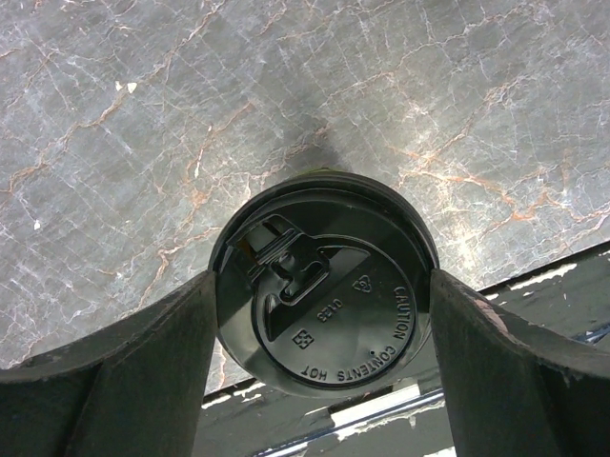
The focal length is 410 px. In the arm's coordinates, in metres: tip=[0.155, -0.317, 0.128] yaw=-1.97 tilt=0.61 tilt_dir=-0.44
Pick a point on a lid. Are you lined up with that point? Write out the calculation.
Lid: pixel (323, 262)
Going straight down, the gripper lands at: (323, 281)
Error right in the picture ≈ 0.001 m
Error up in the picture ≈ 0.009 m
Picture right, in the arm's axes = (cos(yaw), sin(yaw)) = (cos(-1.97), sin(-1.97)) = (-0.389, -0.921)
Picture up, in the arm's axes = (-sin(yaw), cos(yaw)) = (0.921, -0.389)
Move = error right × picture right + error up × picture up = 0.001 × (-0.389, -0.921) + 0.009 × (0.921, -0.389) = (0.008, -0.004) m
Target = tip + move = (0.155, -0.317) + (0.008, -0.004) = (0.163, -0.321) m
Length of the move = √(0.008² + (-0.004)²) = 0.009 m
Lined up (within 0.02 m)? 0.009 < 0.02, so yes
